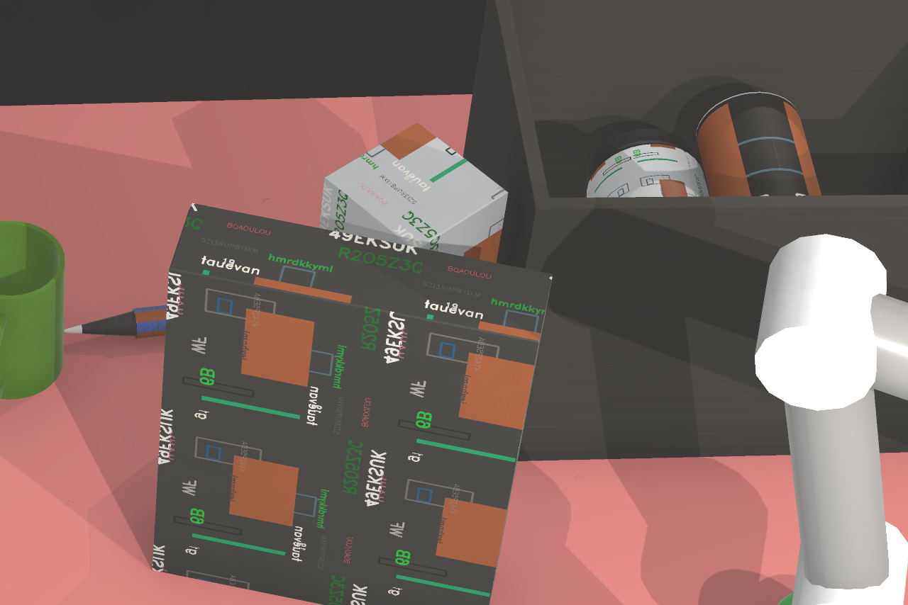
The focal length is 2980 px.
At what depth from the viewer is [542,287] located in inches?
62.22

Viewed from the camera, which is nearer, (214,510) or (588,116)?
(214,510)

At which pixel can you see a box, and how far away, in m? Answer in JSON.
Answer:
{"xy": [340, 412], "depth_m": 1.619}

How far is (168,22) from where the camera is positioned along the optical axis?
3020 mm

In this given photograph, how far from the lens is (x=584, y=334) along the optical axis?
69.11 inches

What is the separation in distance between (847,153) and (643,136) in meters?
0.168

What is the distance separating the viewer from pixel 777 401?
5.978 feet

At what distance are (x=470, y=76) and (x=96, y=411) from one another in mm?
1246

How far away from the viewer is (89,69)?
9.708 feet

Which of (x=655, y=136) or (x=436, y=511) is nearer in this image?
(x=436, y=511)

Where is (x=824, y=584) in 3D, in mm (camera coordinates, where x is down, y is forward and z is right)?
(142, 1504, 187)

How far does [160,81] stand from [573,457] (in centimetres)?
122.0

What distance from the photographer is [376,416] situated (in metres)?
1.616

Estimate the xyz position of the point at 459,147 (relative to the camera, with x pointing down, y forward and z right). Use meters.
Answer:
(-0.105, 2.021, 0.004)

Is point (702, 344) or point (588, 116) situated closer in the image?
point (702, 344)

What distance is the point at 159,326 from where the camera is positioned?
1.861 m

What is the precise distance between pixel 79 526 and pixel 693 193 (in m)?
0.422

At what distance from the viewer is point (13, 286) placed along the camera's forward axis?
184.1cm
